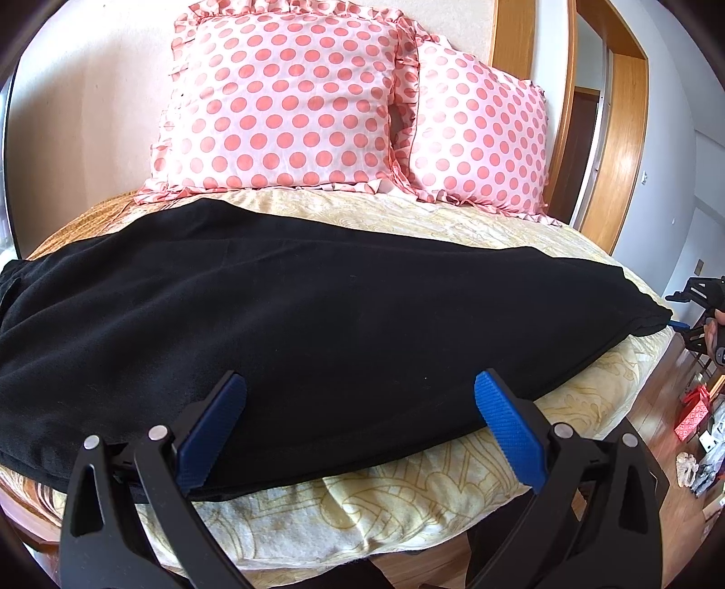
### what is distance of point <156, 446> to the camera
Roughly 5.4 centimeters from the viewpoint.

### Give the depth of the yellow bedspread at <408, 512> relative to the camera.
It's roughly 8.1 centimeters from the lens.

### For the log: distance between the yellow bedspread at <408, 512> and point <147, 176>?
Straight line: 72.3 centimeters.

### How far from the camera would you say point <250, 114> is?
Its depth is about 37.4 centimeters.

